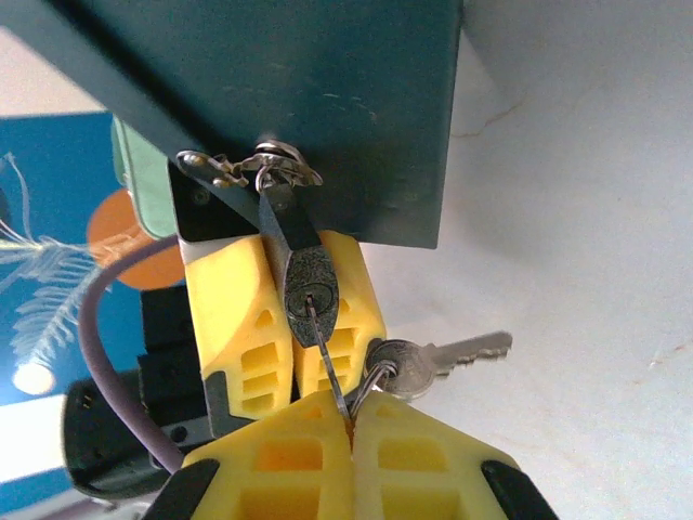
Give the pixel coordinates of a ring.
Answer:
(373, 374)

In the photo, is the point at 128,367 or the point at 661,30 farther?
the point at 128,367

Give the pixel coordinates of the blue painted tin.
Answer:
[325,98]

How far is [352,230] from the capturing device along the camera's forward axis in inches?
6.34

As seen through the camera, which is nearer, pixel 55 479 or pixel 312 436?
pixel 312 436

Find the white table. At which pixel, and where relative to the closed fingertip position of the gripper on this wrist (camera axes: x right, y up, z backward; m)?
(585, 217), offset (0.088, 0.049, -0.062)

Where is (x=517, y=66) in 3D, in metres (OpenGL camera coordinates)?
(0.073, 0.081, -0.177)

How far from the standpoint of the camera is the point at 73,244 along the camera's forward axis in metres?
0.620

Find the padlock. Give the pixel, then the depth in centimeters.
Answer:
(309, 283), 9.9 centimeters

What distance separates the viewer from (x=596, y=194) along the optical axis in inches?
5.90

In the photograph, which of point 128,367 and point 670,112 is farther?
point 128,367

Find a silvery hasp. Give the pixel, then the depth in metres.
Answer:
(233, 168), 0.118 metres

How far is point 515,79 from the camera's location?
0.586ft

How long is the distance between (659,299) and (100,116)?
26.60 inches

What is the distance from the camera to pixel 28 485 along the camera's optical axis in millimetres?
673

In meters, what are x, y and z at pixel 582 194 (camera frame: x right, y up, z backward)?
(0.089, 0.024, -0.156)

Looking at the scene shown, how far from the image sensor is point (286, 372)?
12.4 cm

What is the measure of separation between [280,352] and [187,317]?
0.068m

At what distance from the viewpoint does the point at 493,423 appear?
0.777 ft

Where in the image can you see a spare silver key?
(440,360)

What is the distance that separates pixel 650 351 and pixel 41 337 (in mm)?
751

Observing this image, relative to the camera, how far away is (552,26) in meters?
0.156

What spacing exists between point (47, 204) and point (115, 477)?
1.745 ft
